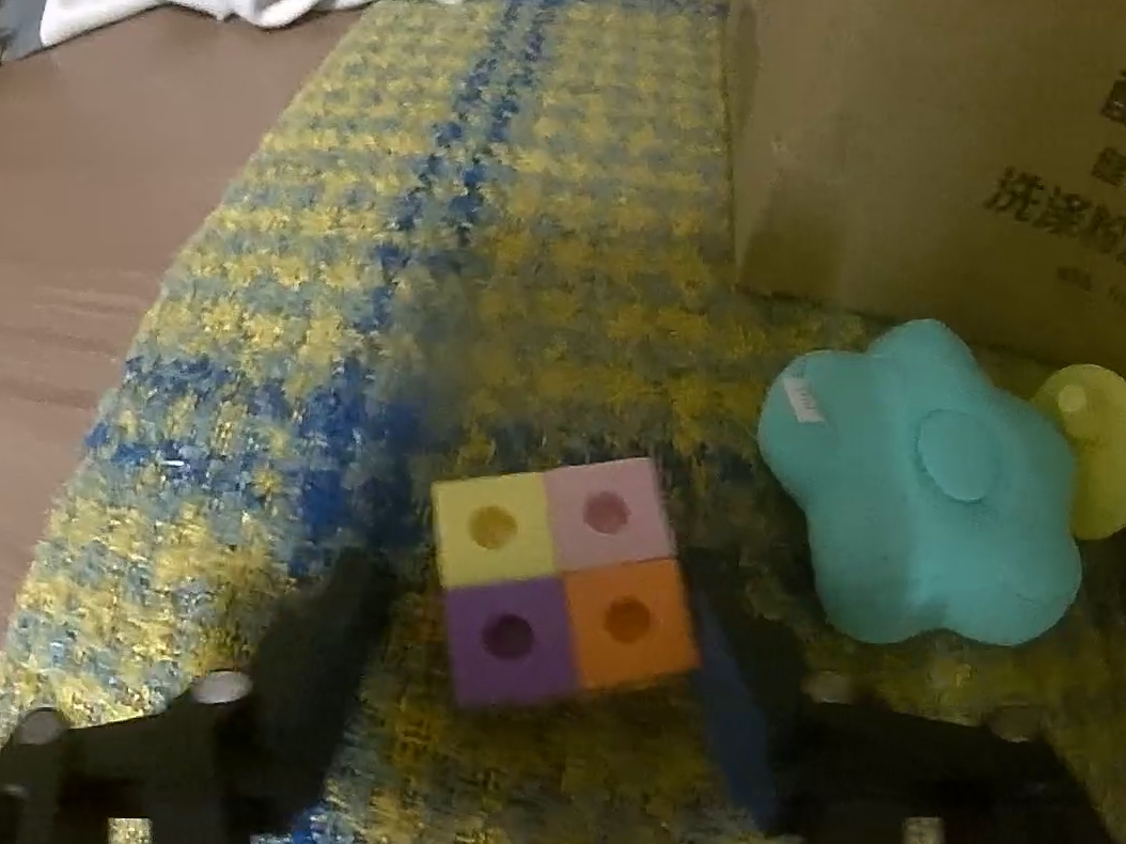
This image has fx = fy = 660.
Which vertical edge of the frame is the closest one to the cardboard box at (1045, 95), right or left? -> right
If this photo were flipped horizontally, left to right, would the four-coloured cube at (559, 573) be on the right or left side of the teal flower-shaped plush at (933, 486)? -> right
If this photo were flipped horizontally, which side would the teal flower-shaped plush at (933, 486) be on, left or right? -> left
